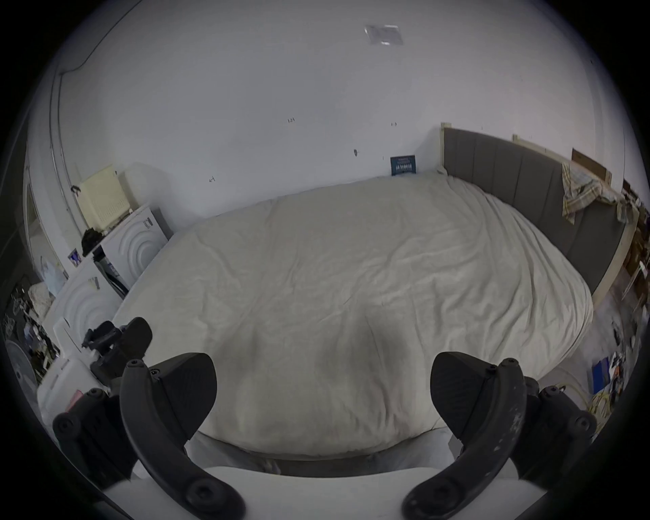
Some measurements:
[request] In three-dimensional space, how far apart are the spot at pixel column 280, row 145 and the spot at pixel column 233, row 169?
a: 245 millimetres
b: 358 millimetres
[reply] b: 358 millimetres
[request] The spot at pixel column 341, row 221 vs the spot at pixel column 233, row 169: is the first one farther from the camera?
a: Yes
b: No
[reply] b: No
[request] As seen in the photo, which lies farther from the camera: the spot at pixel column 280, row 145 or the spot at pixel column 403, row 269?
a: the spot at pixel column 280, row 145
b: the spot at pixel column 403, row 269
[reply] a: the spot at pixel column 280, row 145
